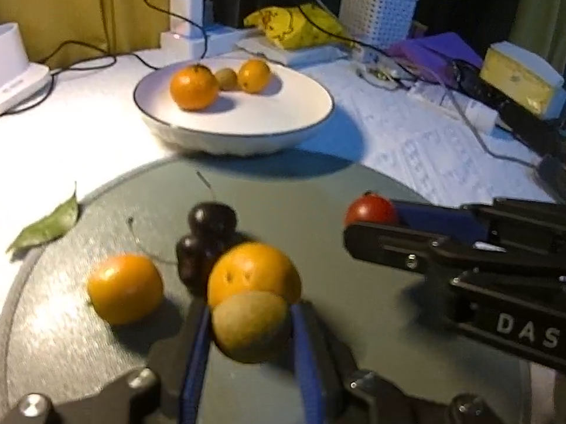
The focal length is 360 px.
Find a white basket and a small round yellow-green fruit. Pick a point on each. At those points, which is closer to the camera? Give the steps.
White basket: at (379, 17), depth ≈ 46.5 cm
Small round yellow-green fruit: at (252, 321), depth ≈ 10.9 cm
Comparison: 10.9 < 46.5
Closer to the camera: small round yellow-green fruit
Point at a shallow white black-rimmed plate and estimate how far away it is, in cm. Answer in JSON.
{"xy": [278, 118], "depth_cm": 31.9}
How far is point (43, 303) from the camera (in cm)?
16.8
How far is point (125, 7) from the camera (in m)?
0.39
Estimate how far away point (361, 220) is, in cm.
15.8
